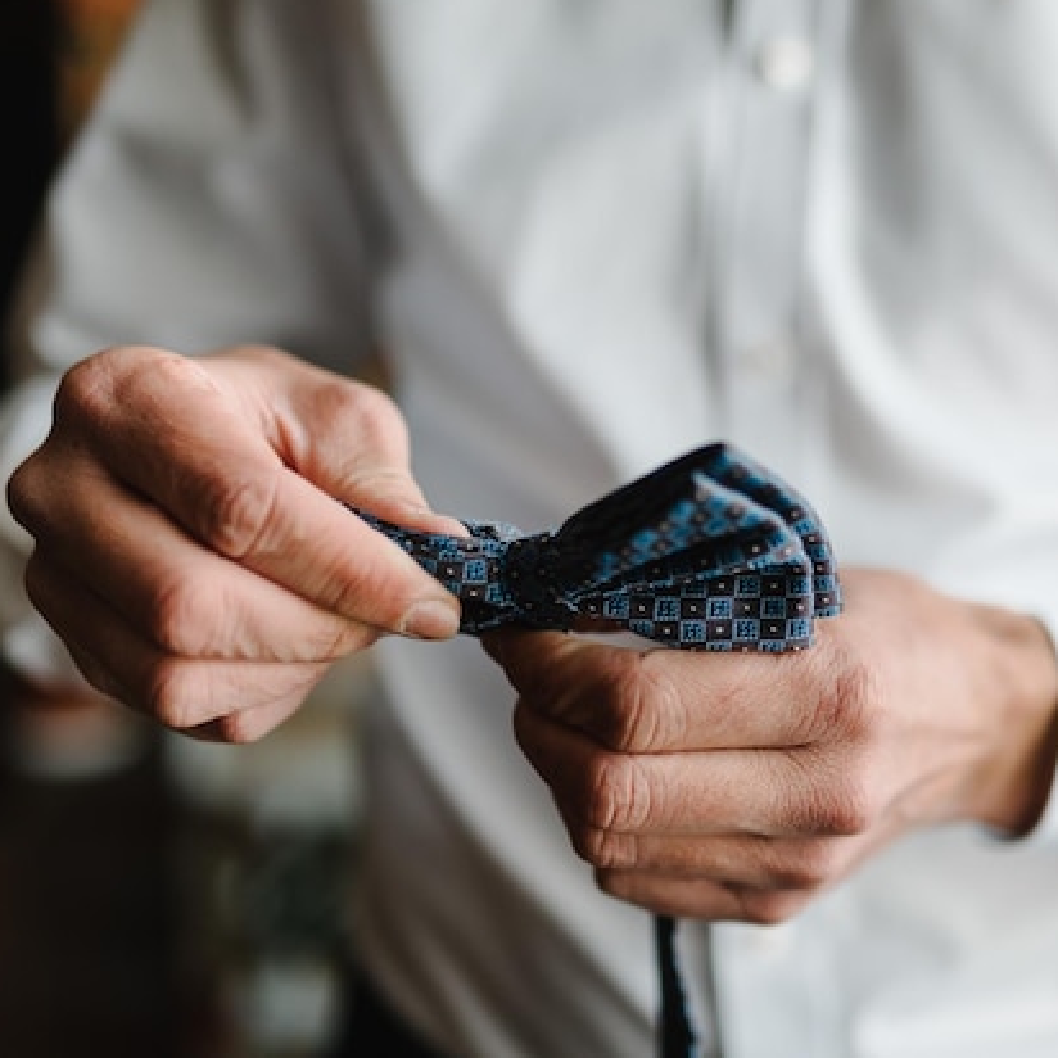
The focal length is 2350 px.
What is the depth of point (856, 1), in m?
0.629
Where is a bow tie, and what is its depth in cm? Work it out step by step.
Pixel: (653, 563)
Edge pixels: (355, 512), (828, 558)
Span in the image = sqrt((828 - 355)**2 + (558 - 512)**2) = 475 px
Actual span ~ 9.5 cm
Depth = focal length * actual span / span in the image = 2350 * 9.5 / 475 = 47.0 cm
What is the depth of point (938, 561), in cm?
64.1
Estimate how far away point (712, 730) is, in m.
0.489
